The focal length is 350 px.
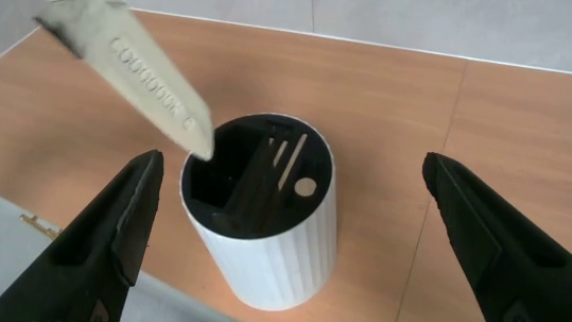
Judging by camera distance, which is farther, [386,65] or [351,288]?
[386,65]

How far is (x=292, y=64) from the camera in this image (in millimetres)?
721

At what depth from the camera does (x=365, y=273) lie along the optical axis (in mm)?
451

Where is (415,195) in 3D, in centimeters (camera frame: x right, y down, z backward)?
(18.7, 4.9, -50.8)

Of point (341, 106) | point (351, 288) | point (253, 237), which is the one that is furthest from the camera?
point (341, 106)

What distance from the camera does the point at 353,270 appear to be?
1.491 ft

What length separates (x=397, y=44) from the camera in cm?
69.7

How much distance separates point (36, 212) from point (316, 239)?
52.4cm

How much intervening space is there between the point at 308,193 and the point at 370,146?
0.975ft

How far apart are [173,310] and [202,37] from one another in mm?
989

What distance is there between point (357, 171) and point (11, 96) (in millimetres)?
830

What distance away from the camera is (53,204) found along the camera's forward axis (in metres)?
0.58

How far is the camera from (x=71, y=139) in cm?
67.6

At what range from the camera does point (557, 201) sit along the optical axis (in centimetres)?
47.7

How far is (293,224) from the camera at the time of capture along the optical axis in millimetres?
285

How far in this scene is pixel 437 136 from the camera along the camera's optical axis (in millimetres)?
565

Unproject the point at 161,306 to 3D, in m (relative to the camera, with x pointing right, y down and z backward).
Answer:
(-0.475, 0.556, -1.278)

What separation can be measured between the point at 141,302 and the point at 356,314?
1.14 metres

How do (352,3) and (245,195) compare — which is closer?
(245,195)

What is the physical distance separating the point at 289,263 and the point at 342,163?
26.7 cm

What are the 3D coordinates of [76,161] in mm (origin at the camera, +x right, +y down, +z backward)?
(-400, 0, -638)

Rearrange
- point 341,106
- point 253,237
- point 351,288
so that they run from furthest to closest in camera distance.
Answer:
point 341,106 > point 351,288 > point 253,237
